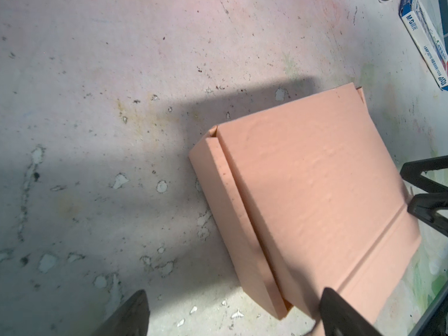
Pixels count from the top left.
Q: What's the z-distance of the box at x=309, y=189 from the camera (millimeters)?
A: Roughly 115 mm from the viewpoint.
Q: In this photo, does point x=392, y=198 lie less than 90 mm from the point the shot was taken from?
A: no
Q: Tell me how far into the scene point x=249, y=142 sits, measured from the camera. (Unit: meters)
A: Around 0.107 m.
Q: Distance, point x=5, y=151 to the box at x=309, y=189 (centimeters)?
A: I get 15.6 cm.
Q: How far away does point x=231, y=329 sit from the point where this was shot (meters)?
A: The depth is 0.136 m.
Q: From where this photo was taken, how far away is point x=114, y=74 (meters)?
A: It's 0.125 m away.
